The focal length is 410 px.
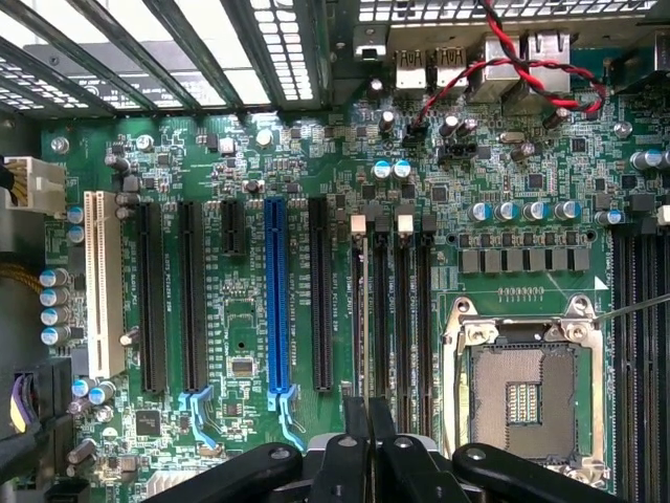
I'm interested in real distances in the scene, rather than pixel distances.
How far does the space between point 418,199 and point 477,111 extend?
5.1cm

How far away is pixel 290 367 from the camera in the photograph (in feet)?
0.66

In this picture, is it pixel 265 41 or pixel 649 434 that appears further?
pixel 649 434

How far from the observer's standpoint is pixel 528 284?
0.646 feet

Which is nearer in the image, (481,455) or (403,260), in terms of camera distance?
(481,455)

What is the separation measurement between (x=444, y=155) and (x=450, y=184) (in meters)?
0.01

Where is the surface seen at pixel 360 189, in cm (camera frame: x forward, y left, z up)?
(19.9, -1.3, 3.2)

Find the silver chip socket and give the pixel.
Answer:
[523, 392]

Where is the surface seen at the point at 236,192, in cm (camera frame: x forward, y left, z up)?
(20.0, 4.8, 3.1)

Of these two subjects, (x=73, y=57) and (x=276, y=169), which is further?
(x=276, y=169)

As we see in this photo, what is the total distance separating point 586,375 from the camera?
0.20 metres

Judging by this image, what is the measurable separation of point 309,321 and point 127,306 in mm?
89

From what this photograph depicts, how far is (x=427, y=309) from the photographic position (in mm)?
198

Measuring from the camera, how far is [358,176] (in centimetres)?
19.8

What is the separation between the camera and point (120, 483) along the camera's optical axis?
0.664ft

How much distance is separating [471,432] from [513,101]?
156 mm

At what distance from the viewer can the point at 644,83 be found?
183 millimetres

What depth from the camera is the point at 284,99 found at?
184 millimetres
